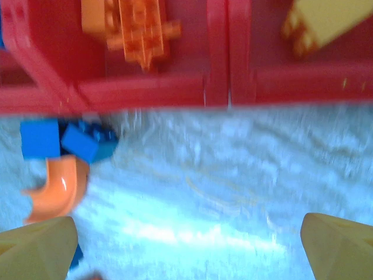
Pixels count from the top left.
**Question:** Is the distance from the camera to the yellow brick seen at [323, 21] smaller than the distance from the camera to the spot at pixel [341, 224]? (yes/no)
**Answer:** No.

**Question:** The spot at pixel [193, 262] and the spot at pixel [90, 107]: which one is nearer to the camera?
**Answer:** The spot at pixel [90, 107].

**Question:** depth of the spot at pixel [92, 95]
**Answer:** Maybe 16.4 centimeters.

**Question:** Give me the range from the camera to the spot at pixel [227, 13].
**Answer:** About 11.6 centimeters from the camera.

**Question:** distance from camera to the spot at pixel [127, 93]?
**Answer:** Estimated at 15.8 centimeters.

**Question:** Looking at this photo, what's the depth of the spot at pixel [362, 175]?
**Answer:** About 16.8 centimeters.

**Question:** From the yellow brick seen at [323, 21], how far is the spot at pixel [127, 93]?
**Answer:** About 13.0 centimeters.

